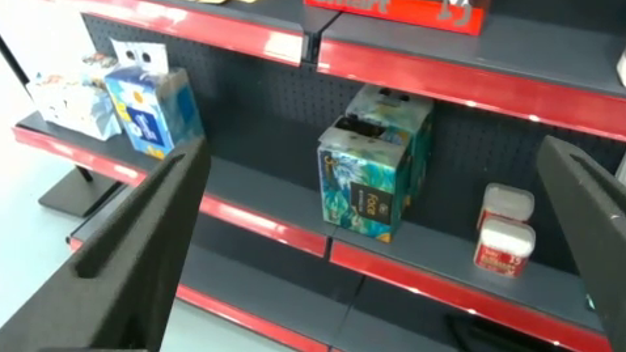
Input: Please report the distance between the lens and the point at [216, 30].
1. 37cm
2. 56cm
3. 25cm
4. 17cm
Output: 2
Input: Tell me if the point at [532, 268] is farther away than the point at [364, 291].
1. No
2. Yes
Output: 1
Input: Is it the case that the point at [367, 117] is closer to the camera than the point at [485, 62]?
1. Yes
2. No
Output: 2
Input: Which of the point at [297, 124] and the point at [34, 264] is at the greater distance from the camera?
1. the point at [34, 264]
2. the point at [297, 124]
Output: 1
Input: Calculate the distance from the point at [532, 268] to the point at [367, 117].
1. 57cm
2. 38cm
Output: 2
